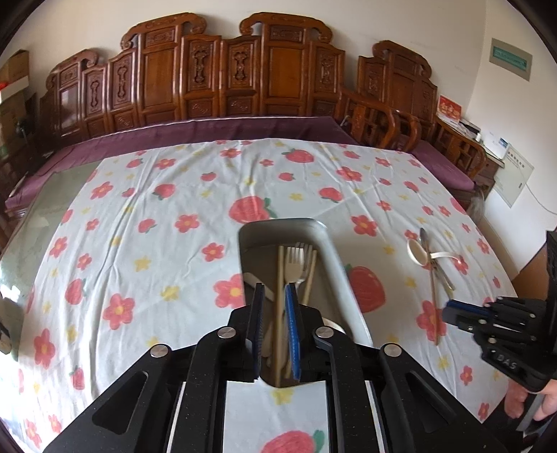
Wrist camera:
Of the grey tray @ x=326, y=242 and the strawberry-print cloth @ x=151, y=206, nearest the camera position is the grey tray.
Relative to the camera, the metal spoon @ x=425, y=239 sits at a depth of 36.9 centimeters.
Straight-line distance, the metal fork @ x=296, y=264 to the strawberry-print cloth @ x=151, y=206: 29.6 centimeters.
